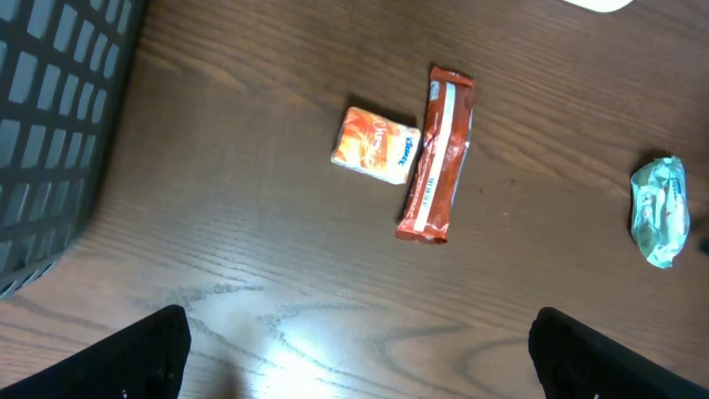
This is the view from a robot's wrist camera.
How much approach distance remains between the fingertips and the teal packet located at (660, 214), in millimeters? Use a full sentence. In the gripper's forward direction, the gap from the tips to the teal packet located at (660, 214) measures 268 millimeters.
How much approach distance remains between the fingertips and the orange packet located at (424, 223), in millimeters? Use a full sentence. In the gripper's forward direction, the gap from the tips to the orange packet located at (424, 223) measures 233 millimeters.
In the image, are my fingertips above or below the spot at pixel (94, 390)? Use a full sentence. In the image, the fingertips are above the spot at pixel (94, 390).
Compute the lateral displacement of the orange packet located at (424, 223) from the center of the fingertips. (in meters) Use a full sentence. The lateral move that lines the hand up with the orange packet located at (424, 223) is 0.065 meters to the right.
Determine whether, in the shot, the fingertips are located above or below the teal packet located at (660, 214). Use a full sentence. In the shot, the fingertips are below the teal packet located at (660, 214).
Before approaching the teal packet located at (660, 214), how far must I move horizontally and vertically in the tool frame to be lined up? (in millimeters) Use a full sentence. The alignment correction needed for the teal packet located at (660, 214) in gripper coordinates is 327 millimeters to the right and 110 millimeters down.
